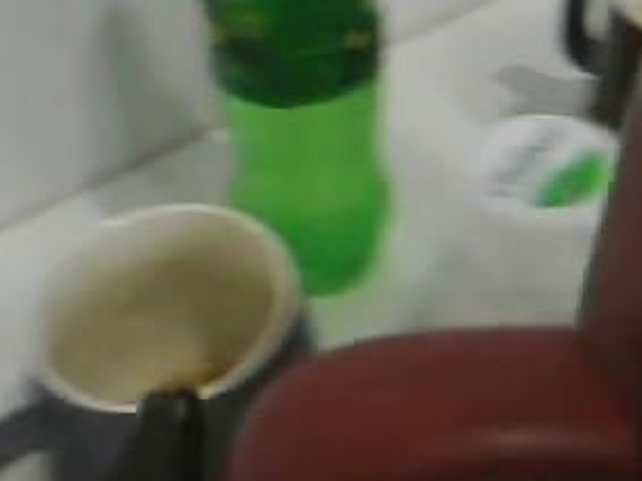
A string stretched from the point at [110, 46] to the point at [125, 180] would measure 6cm.
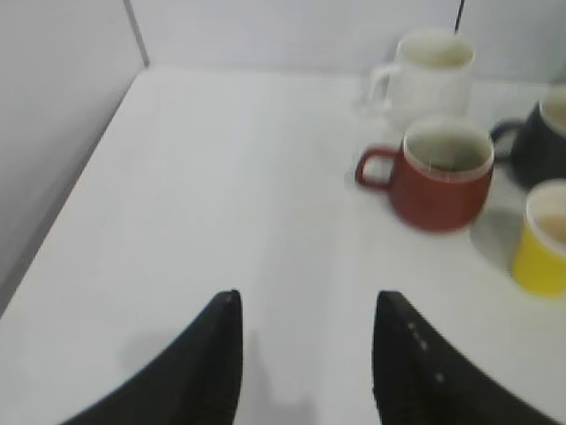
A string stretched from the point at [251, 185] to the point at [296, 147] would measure 7cm.
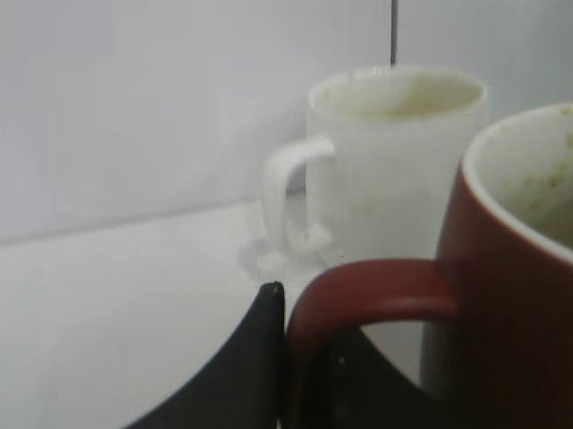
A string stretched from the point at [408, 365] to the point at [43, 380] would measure 15cm.
